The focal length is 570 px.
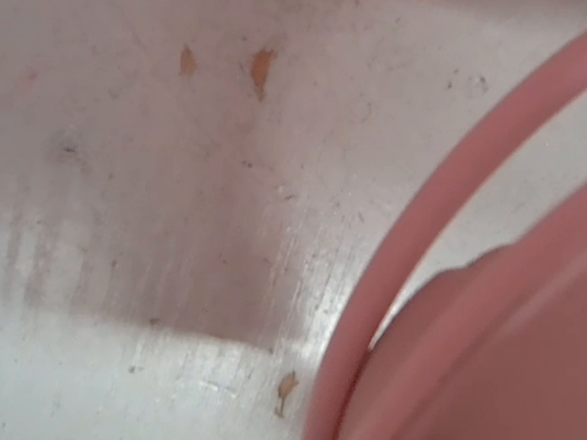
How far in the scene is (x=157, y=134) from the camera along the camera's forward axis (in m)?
0.10

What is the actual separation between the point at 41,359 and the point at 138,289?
23mm

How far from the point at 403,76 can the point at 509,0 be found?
0.02m

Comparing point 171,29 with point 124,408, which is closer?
point 171,29

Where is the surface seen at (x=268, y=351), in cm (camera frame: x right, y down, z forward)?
(-0.5, 2.5, 11.9)

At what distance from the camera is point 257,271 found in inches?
4.40

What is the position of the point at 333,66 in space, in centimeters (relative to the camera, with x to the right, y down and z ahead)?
(0.7, -2.5, 9.8)

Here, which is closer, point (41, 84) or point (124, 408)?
point (41, 84)

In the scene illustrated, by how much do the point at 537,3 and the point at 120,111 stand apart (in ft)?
0.25

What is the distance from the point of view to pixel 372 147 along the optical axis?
0.10 meters

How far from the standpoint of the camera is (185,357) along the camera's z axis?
4.60 inches

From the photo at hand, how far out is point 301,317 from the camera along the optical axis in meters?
0.12

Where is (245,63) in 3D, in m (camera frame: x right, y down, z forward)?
(-0.008, -0.025, 0.096)

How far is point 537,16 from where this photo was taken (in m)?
0.10

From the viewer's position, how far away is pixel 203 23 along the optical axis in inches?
3.67

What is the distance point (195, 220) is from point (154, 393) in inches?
1.46

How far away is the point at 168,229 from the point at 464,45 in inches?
2.45

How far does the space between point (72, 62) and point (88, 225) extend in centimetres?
2.7

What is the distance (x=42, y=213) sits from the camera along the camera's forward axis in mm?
102

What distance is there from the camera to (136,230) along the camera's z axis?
0.11 m
